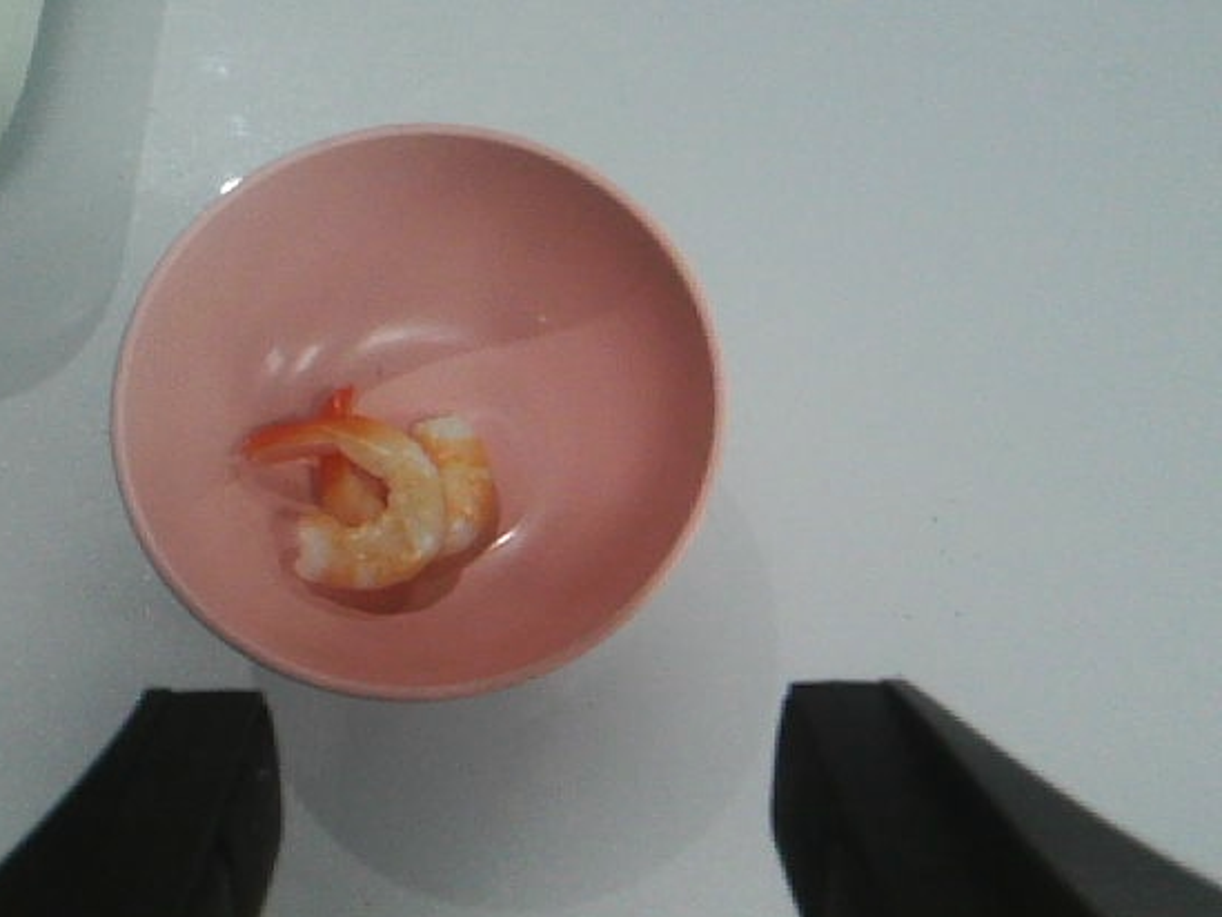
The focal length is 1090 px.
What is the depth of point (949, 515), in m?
0.297
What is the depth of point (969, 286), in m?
0.318
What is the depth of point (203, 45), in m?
0.343
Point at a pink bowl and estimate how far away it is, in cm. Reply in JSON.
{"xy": [444, 268], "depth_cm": 29.3}
